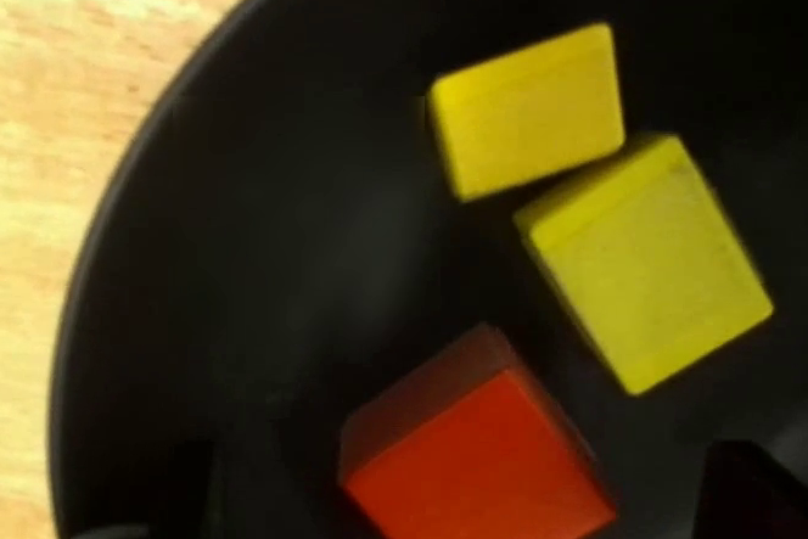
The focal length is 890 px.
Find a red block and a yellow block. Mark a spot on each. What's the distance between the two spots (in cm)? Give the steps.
Red block: at (480, 492), depth ~ 14.9 cm
Yellow block: at (652, 271), depth ~ 14.6 cm
Difference in the image plane ~ 4.6 cm
Depth difference = 14.9 - 14.6 = 0.3 cm
Straight-line distance = sqrt(difference in the image plane**2 + depth difference**2) = sqrt(4.6**2 + 0.3**2) = 4.6 cm
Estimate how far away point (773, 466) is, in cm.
14.4
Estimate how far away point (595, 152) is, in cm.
14.2
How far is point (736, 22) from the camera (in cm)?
14.1
